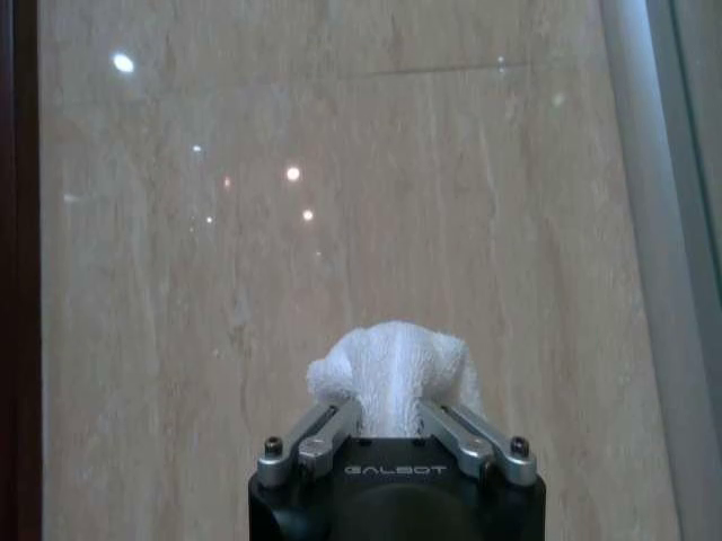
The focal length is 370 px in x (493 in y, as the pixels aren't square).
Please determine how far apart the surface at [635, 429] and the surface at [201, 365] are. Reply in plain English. As the crow flies, the surface at [635, 429] to the surface at [201, 365] is 345 mm.
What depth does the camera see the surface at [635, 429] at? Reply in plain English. Measured from the camera, the surface at [635, 429] is 288 mm away.
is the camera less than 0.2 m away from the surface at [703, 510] no
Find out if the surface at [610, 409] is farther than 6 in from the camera yes
